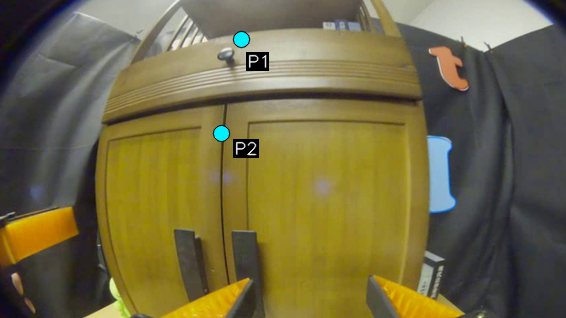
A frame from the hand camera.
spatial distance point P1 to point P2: 8.0 in.
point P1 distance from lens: 12.8 in.
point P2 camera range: 11.8 in.
